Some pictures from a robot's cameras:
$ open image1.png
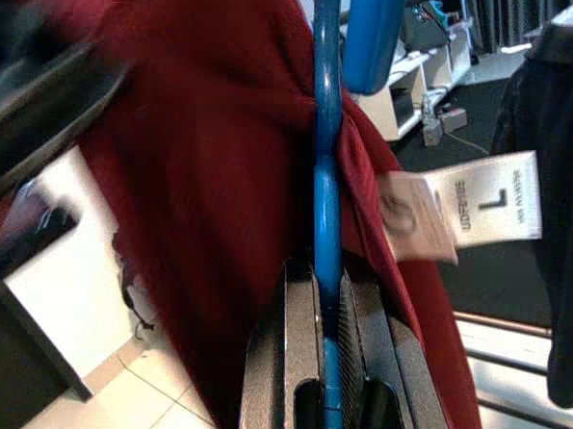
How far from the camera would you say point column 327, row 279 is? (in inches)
3.5 inches.
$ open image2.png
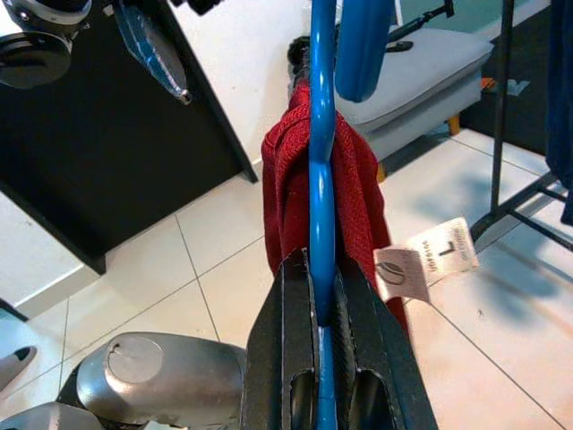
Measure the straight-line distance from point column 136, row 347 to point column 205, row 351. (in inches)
2.6 inches.
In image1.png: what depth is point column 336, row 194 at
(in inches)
3.7 inches.
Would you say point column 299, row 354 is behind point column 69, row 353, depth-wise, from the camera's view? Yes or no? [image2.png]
No.
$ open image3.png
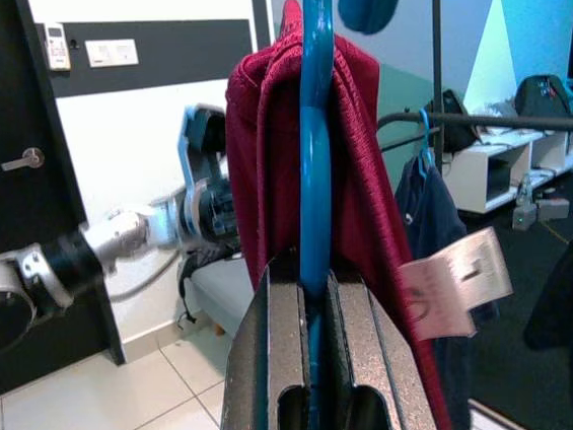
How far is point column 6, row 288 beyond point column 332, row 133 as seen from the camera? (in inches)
9.0 inches.
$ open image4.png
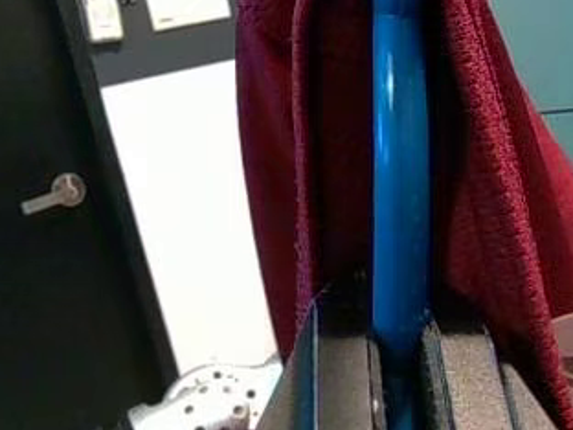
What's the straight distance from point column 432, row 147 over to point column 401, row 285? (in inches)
0.7 inches.
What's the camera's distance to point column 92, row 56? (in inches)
49.7 inches.
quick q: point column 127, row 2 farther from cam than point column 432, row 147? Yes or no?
Yes.
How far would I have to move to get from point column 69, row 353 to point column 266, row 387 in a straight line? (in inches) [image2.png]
56.5 inches.
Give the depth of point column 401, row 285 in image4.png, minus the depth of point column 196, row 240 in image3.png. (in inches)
-11.2 inches.
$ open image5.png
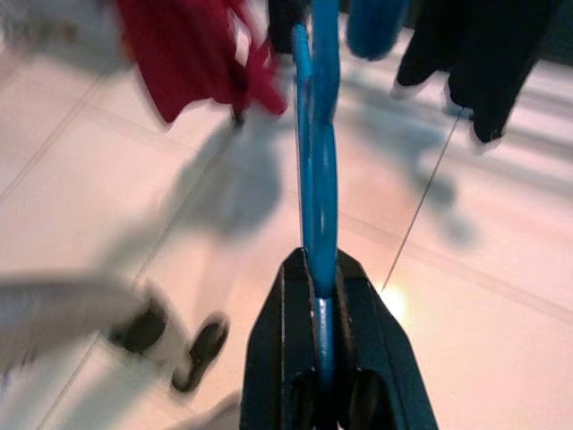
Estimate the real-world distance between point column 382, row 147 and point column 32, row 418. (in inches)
41.4 inches.
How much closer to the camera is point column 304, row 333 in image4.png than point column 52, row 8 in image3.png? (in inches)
38.3 inches.
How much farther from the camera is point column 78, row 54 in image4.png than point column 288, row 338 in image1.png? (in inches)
42.1 inches.
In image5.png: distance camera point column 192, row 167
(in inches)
40.6 inches.
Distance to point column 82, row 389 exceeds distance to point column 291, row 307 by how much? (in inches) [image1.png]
37.4 inches.
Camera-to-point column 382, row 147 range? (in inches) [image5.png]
37.9 inches.
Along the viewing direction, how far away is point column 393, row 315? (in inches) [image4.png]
3.3 inches.
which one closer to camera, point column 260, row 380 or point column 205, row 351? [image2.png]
Point column 260, row 380.
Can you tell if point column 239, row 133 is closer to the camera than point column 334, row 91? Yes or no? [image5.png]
No.
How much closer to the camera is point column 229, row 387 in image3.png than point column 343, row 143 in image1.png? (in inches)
1.1 inches.
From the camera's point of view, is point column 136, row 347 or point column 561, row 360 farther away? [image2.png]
Point column 561, row 360.
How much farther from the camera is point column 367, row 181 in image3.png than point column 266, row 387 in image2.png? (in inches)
1.1 inches.
